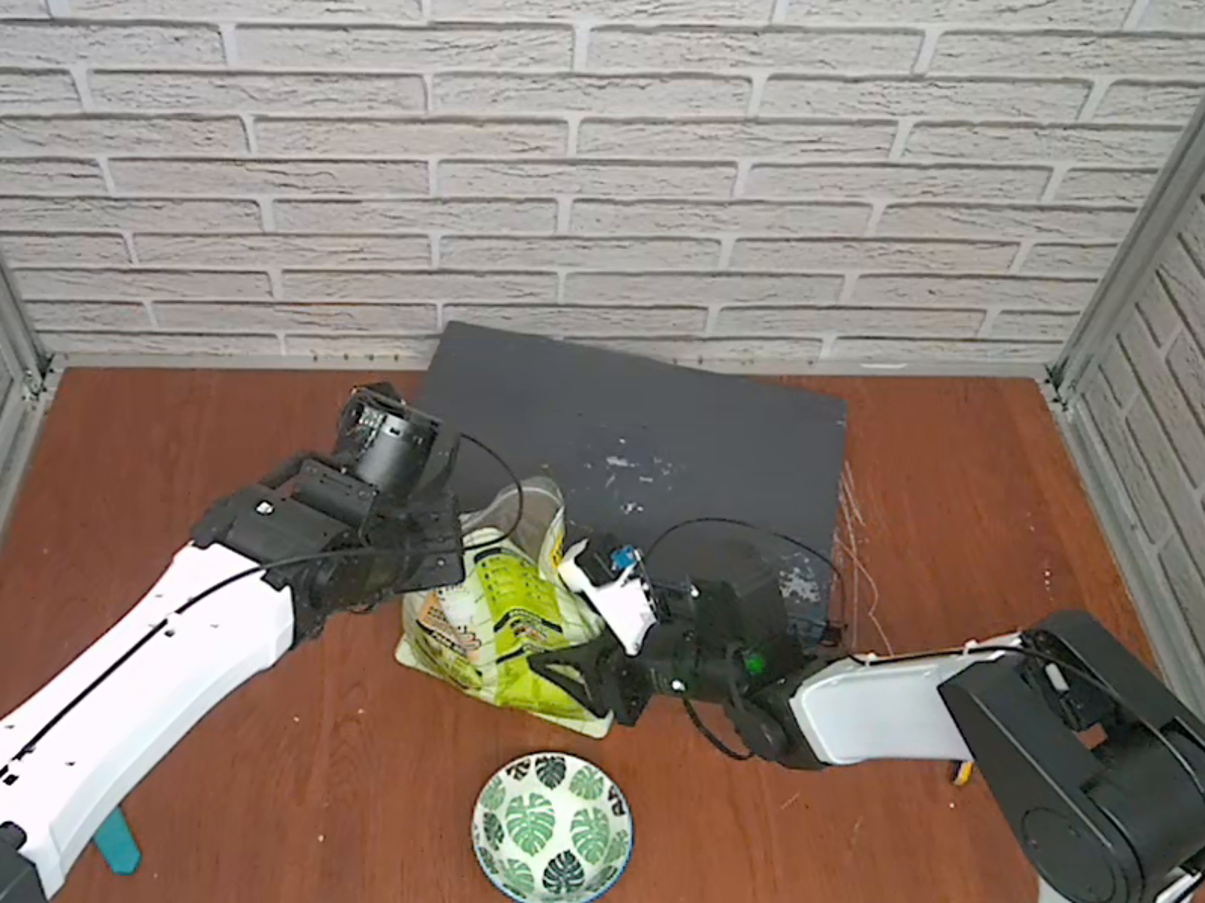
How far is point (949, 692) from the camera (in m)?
0.55
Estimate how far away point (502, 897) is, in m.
0.81
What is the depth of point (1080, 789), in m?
0.51
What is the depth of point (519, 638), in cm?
90.9
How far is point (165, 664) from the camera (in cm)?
50.9
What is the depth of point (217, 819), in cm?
90.3
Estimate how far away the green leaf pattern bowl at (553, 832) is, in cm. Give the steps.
Physical span ≈ 13.0 cm
Edge pixels: (471, 832), (635, 832)
Span in the image = 635 - 471 = 164 px
Focal length ≈ 1090 px
Depth = focal length × physical span / span in the image = 1090 × 13.0 / 164 = 86.4 cm
